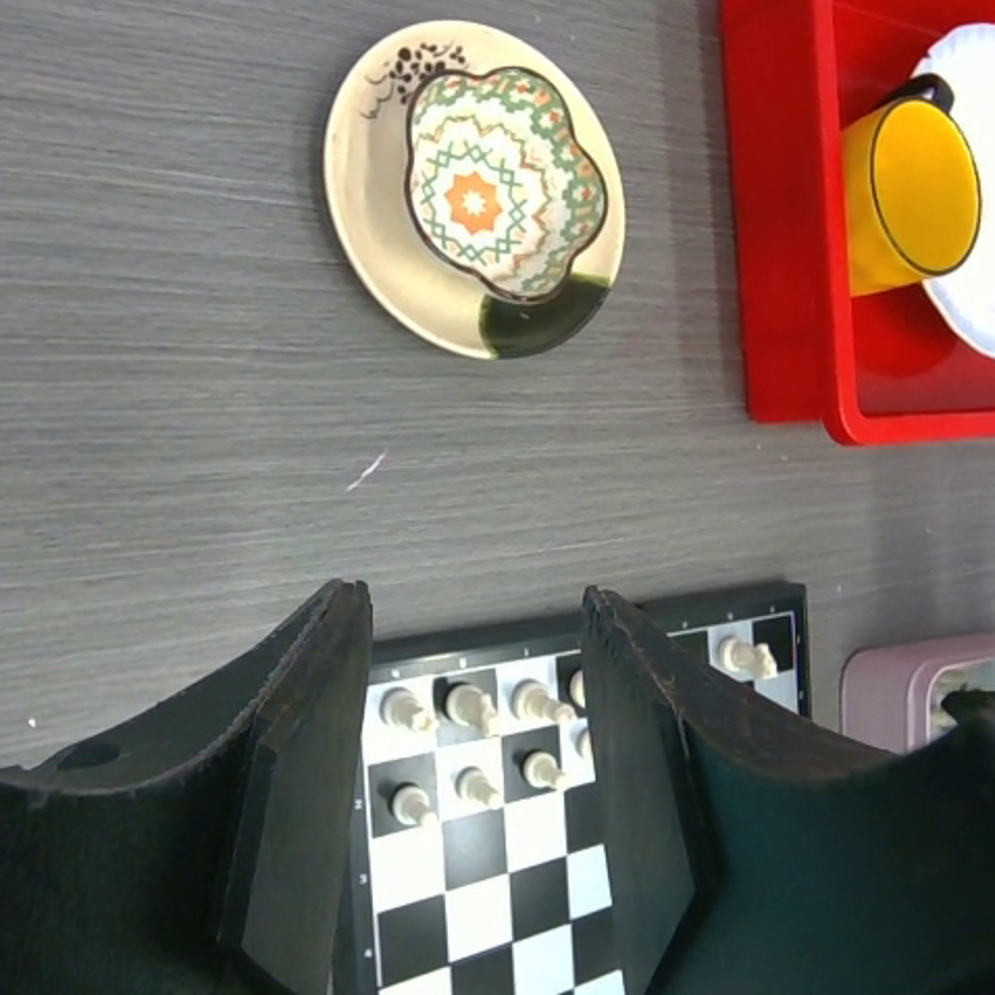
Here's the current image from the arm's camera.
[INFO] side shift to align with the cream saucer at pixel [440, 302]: 17 millimeters left.
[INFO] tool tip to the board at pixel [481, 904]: 267 millimeters.
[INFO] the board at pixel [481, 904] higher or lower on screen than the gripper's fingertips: Lower.
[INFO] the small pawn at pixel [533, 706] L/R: Right.
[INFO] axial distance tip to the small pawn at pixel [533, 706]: 85 millimeters.
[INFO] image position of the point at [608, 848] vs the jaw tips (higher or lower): Lower.
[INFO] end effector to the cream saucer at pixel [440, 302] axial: 221 millimeters.
